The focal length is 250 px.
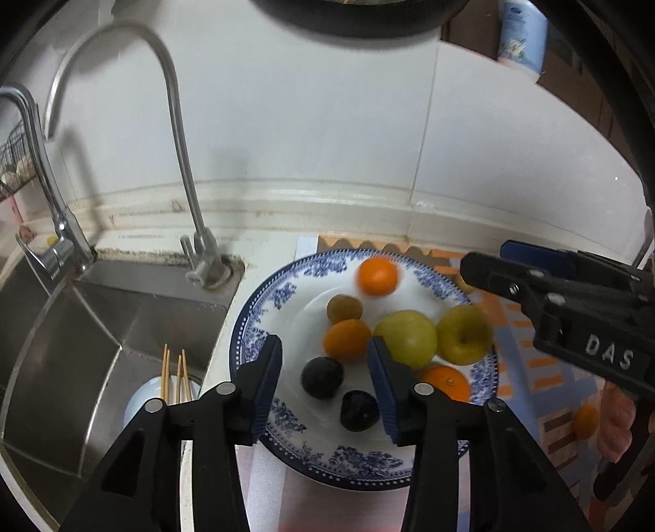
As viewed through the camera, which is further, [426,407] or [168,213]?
[168,213]

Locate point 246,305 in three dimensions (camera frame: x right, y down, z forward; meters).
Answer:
(-0.065, 0.023, 0.200)

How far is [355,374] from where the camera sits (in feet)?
0.568

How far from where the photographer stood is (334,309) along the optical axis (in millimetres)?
191

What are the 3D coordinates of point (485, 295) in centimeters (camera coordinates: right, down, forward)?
(17.8, 1.9, 23.9)

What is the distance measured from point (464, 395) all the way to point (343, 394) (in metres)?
0.084

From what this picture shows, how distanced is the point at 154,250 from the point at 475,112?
1.389ft

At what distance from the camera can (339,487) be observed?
10.7 cm

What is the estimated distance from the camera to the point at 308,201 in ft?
0.917

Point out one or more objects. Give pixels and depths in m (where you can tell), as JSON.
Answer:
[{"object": "tap", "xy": [184, 163], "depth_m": 0.167}, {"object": "orange", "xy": [378, 277], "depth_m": 0.214}, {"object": "small brown fruit", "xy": [345, 308], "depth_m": 0.191}, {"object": "blue-and-white plate", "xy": [262, 311], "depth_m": 0.201}, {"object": "dark plum", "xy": [322, 377], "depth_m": 0.150}, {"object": "steel sink", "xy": [82, 327]}]

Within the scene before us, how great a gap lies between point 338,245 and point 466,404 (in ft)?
0.731

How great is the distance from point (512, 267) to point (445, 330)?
0.082m

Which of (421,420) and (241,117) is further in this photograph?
(241,117)

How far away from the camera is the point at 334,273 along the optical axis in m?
0.241

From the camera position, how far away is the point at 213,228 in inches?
11.98

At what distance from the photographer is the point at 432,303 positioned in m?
0.221

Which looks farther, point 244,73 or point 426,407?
point 244,73

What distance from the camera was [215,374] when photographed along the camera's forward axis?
17.1 centimetres
